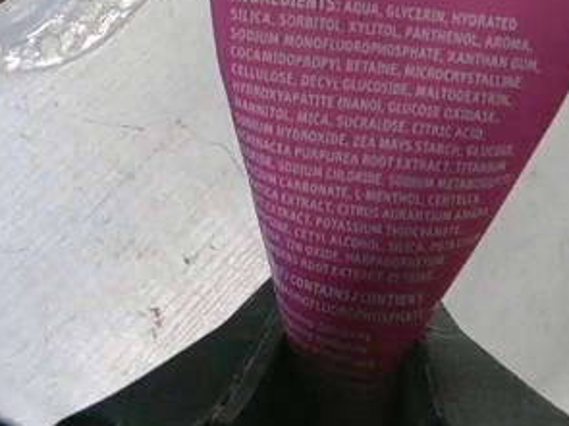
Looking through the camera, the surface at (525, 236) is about 30.5 centimetres away.
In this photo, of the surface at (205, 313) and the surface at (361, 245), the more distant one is the surface at (205, 313).
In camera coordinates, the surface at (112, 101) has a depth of 32.5 centimetres.
